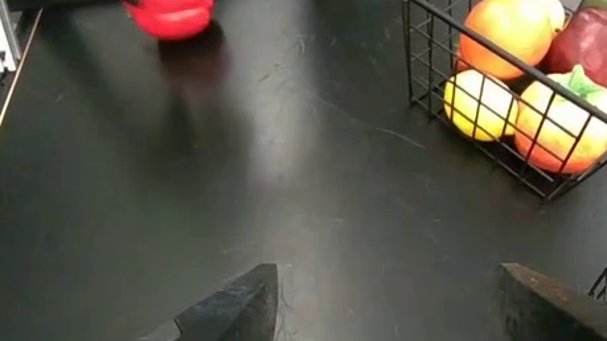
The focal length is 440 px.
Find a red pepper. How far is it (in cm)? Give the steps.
Pixel: (171, 5)
Endpoints: (127, 9), (212, 9)
Size in the image = 212 - 127 = 85 px
Physical size: about 8.1 cm
Depth = focal length * physical size / size in the image = 440 * 8.1 / 85 = 41.9 cm
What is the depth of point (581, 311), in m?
0.078
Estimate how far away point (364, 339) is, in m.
0.302
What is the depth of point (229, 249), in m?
0.341
